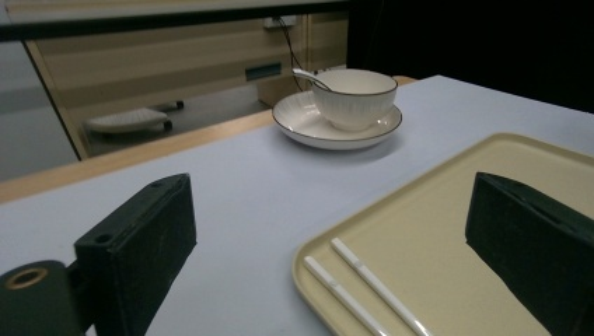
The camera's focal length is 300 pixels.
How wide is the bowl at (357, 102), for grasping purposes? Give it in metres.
0.103
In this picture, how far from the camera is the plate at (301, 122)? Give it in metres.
0.445
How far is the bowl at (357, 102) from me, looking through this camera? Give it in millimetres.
367
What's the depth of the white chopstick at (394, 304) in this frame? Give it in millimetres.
204
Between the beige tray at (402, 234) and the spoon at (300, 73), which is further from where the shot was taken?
spoon
